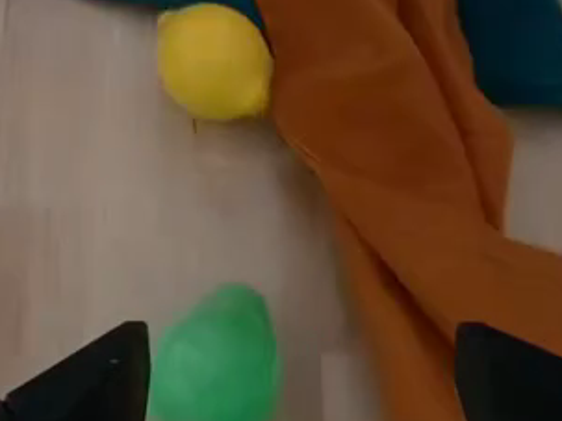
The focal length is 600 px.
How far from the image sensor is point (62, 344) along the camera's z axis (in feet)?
0.757

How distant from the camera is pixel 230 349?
0.193 m

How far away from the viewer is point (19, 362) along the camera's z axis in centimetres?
22.7

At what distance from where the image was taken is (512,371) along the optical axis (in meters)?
0.087

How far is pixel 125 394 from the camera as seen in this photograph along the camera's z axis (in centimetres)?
8.7

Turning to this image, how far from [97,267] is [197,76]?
87mm

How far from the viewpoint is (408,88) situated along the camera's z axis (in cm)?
24.1

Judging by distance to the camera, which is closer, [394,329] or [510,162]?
[394,329]

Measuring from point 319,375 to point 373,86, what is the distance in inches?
4.58

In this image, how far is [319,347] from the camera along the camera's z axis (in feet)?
0.785

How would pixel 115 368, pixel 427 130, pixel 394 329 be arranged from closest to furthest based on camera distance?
1. pixel 115 368
2. pixel 394 329
3. pixel 427 130

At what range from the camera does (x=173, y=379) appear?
0.187 meters

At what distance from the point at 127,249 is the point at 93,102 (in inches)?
2.71

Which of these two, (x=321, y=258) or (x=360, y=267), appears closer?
(x=360, y=267)

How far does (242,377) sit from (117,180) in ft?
0.356

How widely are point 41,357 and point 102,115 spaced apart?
4.17 inches

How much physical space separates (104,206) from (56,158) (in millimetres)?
31

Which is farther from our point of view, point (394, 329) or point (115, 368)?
point (394, 329)

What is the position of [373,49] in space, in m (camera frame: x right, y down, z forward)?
(0.036, -0.063, 0.243)

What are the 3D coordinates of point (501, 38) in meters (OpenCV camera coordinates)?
(0.094, -0.073, 0.267)

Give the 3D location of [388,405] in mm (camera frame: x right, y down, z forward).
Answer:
(40, 72, 220)

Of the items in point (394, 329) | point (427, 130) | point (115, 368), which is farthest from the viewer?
point (427, 130)

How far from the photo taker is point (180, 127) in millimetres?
264
